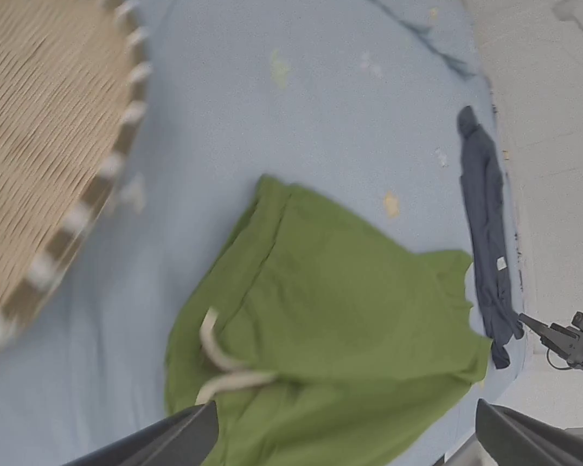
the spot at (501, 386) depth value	53 cm
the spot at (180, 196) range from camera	23 cm
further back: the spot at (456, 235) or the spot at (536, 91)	the spot at (536, 91)
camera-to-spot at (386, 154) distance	40 cm
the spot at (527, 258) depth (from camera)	74 cm
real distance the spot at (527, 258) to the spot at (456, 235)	54 cm
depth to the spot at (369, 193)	36 cm
